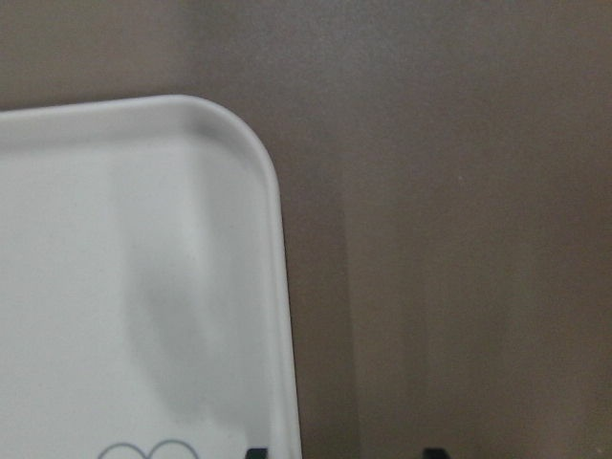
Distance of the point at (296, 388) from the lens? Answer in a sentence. It's roughly 16.1 centimetres from the lens.
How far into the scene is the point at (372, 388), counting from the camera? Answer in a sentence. It's 15.9 centimetres away.
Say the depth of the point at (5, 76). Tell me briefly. Maybe 16.1 centimetres.
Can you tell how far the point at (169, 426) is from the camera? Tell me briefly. About 16.3 centimetres.
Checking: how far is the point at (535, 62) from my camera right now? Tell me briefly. Roughly 14.8 centimetres.
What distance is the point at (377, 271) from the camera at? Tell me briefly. 15.6 centimetres from the camera.
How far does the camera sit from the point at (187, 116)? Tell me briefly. Maybe 15.6 centimetres.
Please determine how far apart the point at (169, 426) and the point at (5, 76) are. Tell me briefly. Roughly 14.3 centimetres.
